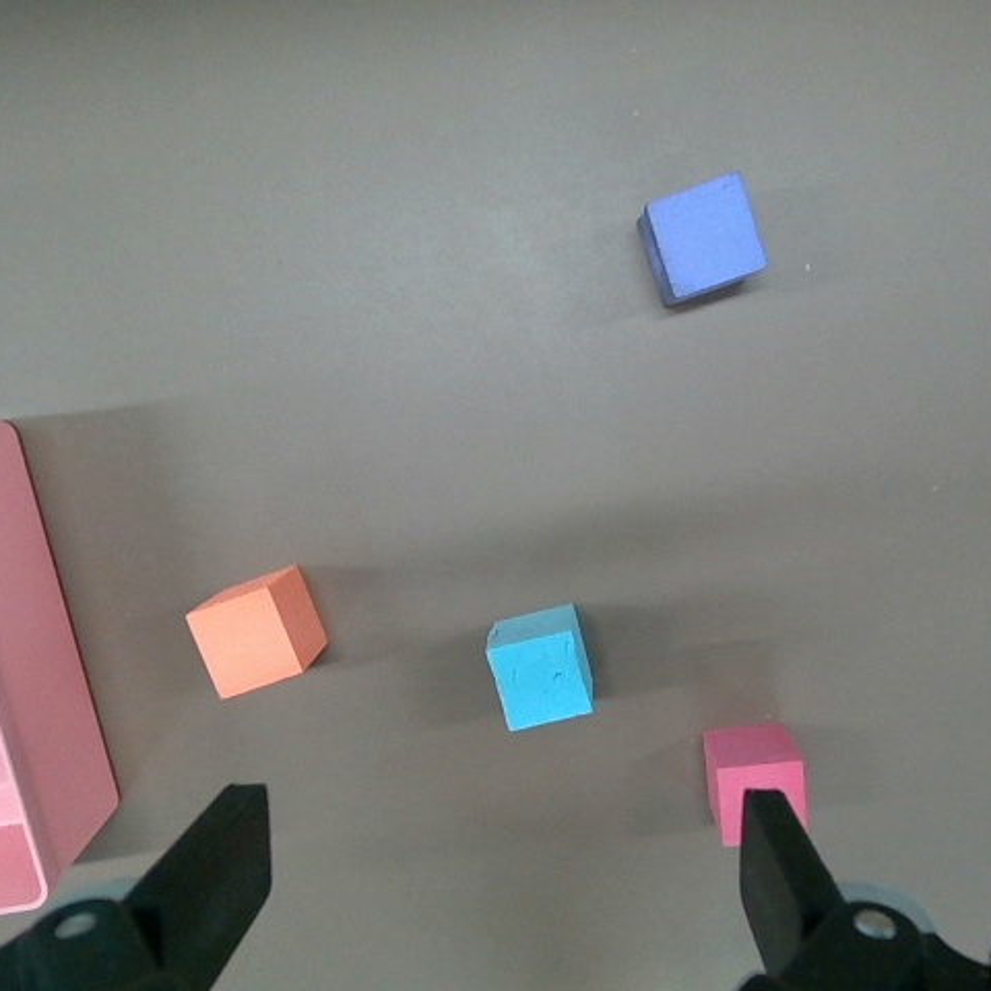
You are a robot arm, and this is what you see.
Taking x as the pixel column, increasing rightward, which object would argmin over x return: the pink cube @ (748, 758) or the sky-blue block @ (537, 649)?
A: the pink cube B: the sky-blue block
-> B: the sky-blue block
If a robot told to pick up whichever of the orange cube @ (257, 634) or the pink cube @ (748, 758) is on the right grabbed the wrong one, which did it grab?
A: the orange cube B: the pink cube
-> A: the orange cube
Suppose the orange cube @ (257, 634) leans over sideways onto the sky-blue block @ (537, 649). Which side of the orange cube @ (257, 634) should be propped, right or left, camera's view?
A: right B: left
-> A: right
